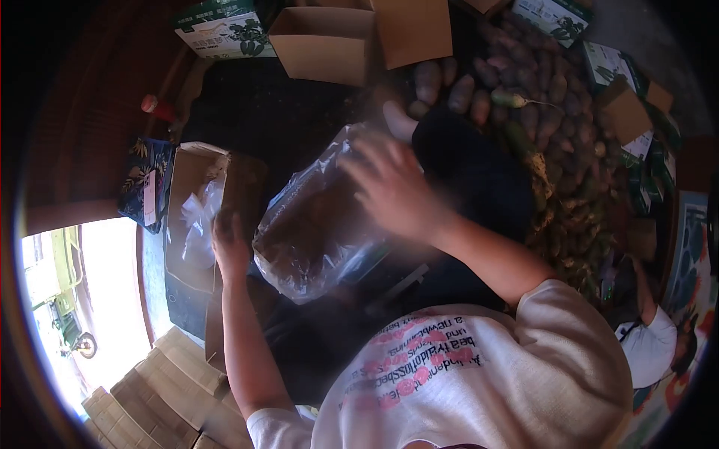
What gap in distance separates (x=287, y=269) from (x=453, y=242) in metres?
0.264

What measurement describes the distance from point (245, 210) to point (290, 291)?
0.256 metres

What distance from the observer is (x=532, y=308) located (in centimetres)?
21.4

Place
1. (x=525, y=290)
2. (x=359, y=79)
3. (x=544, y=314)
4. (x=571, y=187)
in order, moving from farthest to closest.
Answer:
(x=571, y=187) → (x=359, y=79) → (x=525, y=290) → (x=544, y=314)

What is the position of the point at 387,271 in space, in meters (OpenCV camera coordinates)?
(0.035, 0.157, 0.731)

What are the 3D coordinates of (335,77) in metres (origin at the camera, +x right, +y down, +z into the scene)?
(-0.126, -0.452, 0.601)

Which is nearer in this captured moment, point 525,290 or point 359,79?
point 525,290

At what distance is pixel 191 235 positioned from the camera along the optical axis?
1.373 ft

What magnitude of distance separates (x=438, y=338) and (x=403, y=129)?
482mm

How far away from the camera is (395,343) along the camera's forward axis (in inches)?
11.74

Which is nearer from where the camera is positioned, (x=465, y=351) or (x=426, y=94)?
(x=465, y=351)

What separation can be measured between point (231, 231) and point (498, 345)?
1.291 feet

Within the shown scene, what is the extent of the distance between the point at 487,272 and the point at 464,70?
2.418 ft

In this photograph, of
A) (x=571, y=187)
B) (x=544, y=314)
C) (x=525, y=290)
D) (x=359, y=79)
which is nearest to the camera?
(x=544, y=314)

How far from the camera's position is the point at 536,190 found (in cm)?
64.0

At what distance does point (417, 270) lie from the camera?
0.735 metres

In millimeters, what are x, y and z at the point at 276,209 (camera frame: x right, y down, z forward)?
(-166, -23, 361)

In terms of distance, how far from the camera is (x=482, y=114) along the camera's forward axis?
0.621m

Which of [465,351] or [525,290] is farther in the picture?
[525,290]

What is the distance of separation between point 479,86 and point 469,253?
69.7cm

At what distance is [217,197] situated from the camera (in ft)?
1.469

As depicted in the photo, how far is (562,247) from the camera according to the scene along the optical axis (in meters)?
0.741

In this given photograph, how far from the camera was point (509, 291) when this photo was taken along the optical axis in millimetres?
267
